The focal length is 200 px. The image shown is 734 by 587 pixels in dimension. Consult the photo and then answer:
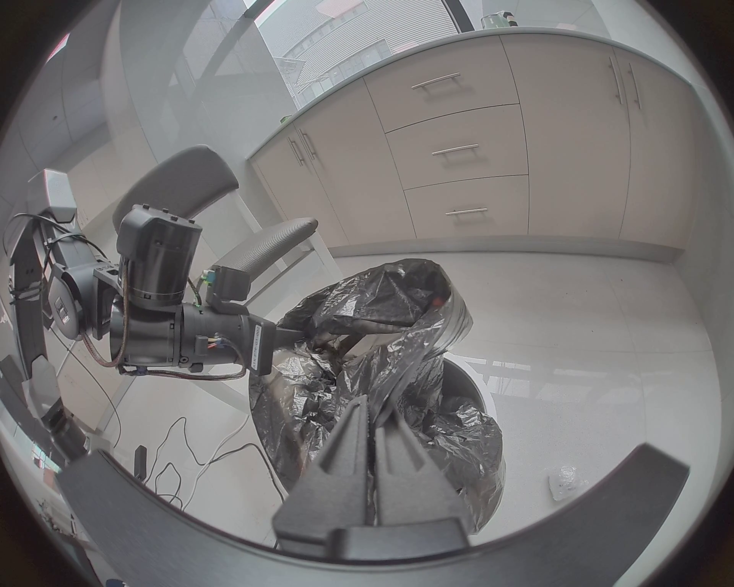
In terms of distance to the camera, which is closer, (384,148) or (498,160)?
(498,160)

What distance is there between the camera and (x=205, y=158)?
414 millimetres

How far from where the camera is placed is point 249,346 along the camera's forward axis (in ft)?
0.569

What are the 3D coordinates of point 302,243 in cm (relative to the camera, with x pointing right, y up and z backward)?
(-12.6, 9.8, -37.0)

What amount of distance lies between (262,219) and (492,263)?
3.990 ft

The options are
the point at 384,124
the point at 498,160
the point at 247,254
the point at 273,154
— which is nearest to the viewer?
the point at 247,254

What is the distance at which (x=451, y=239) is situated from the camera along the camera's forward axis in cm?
80.4

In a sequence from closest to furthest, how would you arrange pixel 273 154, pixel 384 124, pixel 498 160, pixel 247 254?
pixel 247 254 < pixel 498 160 < pixel 384 124 < pixel 273 154

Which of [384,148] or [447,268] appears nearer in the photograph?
[384,148]

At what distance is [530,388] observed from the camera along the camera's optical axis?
358mm

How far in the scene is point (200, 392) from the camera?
2.433 feet

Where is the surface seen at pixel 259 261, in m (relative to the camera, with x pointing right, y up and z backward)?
(-0.174, 0.052, -0.291)

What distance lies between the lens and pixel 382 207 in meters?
0.809

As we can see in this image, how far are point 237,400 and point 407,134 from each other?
2.869 feet

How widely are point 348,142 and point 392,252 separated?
0.563 m

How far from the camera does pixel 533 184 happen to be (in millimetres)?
469

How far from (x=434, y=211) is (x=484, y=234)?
21.9cm

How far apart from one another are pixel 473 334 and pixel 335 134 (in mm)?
871

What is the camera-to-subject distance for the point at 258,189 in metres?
0.982

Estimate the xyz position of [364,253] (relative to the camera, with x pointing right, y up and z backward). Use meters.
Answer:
(-0.017, 0.229, -1.129)

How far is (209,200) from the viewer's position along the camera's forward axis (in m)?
0.465

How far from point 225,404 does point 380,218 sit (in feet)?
3.436

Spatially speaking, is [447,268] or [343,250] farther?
[343,250]
